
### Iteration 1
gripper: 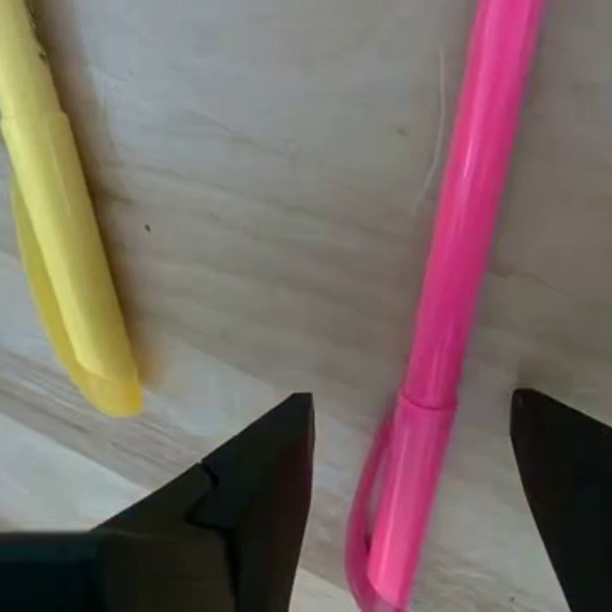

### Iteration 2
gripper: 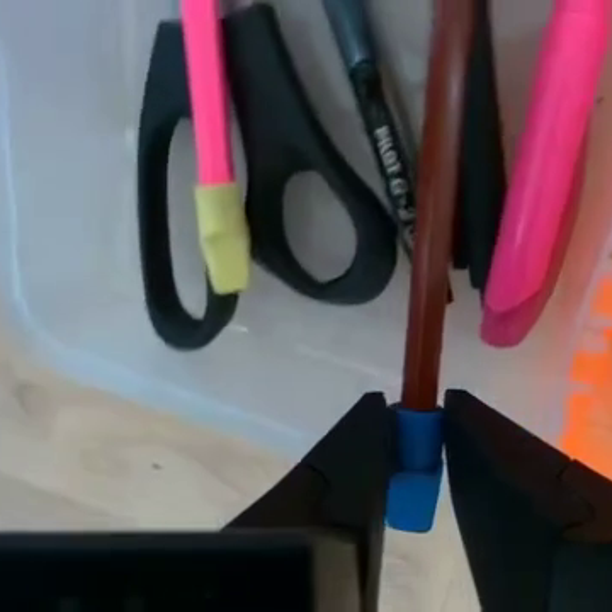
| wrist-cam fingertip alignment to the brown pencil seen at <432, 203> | 0.2 cm right / 4.1 cm up. |
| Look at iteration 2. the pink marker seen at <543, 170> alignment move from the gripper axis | 2.7 cm right / 4.4 cm up. |
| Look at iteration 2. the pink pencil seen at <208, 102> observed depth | 12.1 cm. |
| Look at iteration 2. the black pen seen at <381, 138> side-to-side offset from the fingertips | 0.5 cm left. |
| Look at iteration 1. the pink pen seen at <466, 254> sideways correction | 0.9 cm right. |
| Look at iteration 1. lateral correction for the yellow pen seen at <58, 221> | Left. |
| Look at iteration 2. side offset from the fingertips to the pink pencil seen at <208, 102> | 4.4 cm left. |
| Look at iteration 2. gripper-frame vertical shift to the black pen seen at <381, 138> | 5.0 cm up. |
